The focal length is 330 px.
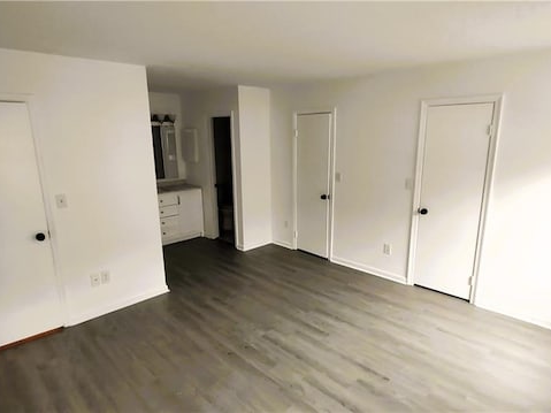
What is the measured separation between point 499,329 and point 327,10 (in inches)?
114

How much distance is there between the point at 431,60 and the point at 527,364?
100 inches

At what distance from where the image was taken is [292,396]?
216 cm

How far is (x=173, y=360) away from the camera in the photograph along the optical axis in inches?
100

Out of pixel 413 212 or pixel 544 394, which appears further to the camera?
pixel 413 212

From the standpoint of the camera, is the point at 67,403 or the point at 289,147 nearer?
the point at 67,403

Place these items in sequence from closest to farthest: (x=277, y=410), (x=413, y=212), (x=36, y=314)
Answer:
(x=277, y=410) < (x=36, y=314) < (x=413, y=212)

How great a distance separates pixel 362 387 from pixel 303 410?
1.50 ft

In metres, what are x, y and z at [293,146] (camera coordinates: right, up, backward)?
(0.26, 0.82, -4.57)

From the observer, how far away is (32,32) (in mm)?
2091

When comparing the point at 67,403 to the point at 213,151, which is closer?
the point at 67,403

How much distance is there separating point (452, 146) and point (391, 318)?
1731 mm

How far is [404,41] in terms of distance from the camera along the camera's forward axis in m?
2.30

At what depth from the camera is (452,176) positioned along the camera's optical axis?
3194 mm

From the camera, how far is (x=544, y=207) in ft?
8.81

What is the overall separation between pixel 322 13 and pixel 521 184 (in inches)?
89.7

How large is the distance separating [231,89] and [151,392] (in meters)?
3.61

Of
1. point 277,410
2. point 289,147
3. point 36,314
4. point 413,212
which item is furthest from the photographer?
point 289,147

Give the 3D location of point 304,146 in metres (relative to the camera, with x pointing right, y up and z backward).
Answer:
(0.39, 0.80, -4.45)

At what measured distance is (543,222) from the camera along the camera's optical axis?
271cm

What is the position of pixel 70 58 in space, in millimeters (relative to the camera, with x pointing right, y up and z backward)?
(-1662, 1208, -2741)

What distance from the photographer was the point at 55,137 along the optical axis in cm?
277

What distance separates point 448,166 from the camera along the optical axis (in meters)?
3.21
